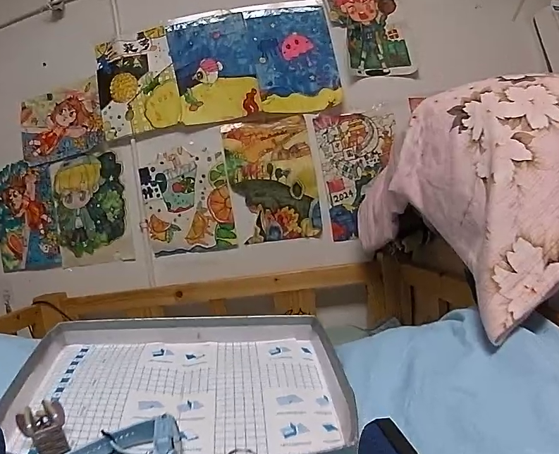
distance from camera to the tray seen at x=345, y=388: 0.41 m
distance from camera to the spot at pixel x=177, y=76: 1.27 m
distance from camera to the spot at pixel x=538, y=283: 0.43 m
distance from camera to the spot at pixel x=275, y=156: 1.28 m
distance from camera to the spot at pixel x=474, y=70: 1.28 m
